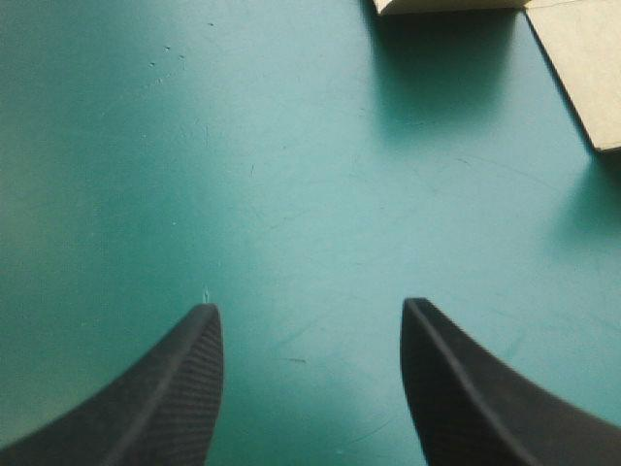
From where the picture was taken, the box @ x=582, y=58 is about 28.2 centimetres away.
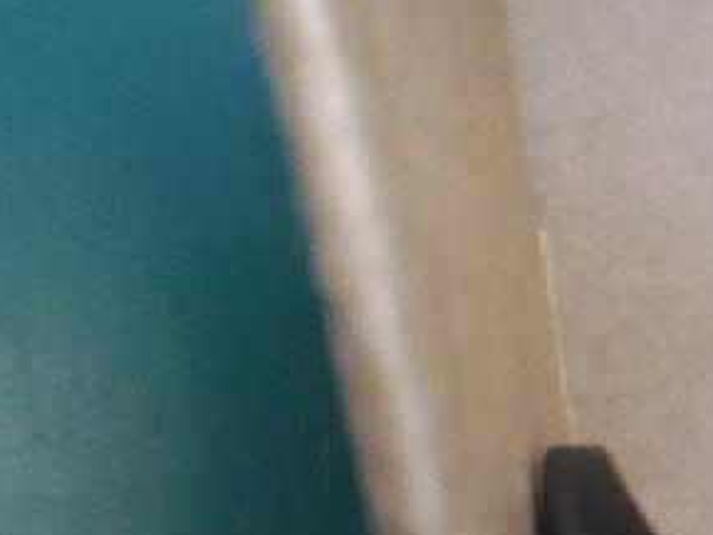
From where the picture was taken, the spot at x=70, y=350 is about 18.5 centimetres away.
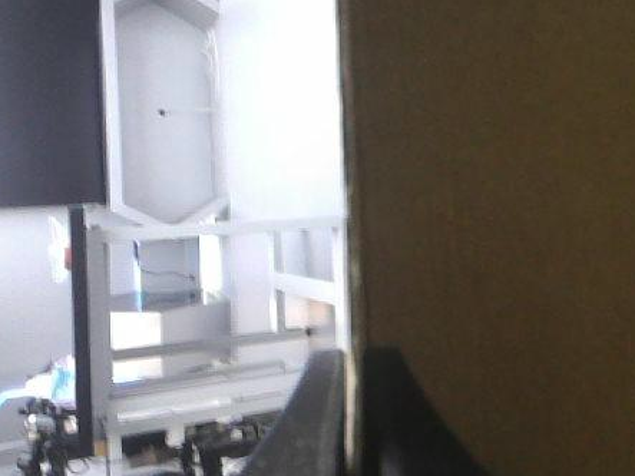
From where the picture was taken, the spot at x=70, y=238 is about 239.0 centimetres away.
